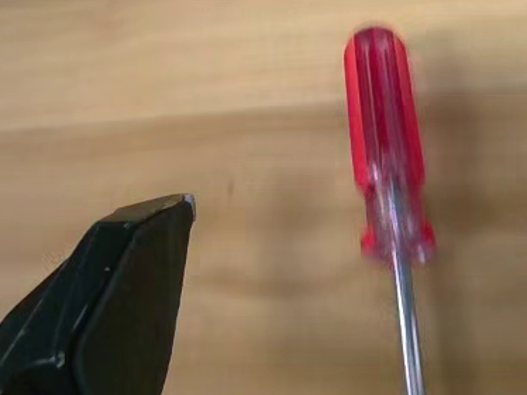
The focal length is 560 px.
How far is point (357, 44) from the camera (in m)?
0.183
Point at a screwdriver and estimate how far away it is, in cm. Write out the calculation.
Pixel: (385, 162)
Edge pixels: (363, 247), (434, 237)
Size in the image = √((434 - 363)² + (247 - 237)²) = 72 px
Real size ≈ 2.0 cm
Distance = focal length · real size / size in the image = 560 · 2.0 / 72 = 15.6 cm
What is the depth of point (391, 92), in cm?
16.9
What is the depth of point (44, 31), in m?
0.241
